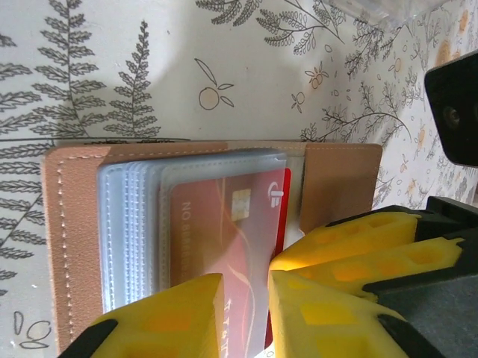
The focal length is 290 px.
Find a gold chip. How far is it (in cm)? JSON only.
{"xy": [240, 202], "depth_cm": 10.4}
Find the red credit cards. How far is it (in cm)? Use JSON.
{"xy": [217, 224], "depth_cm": 9.8}
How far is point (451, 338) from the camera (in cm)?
7.8
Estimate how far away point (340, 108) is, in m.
0.161
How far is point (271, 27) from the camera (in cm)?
11.5
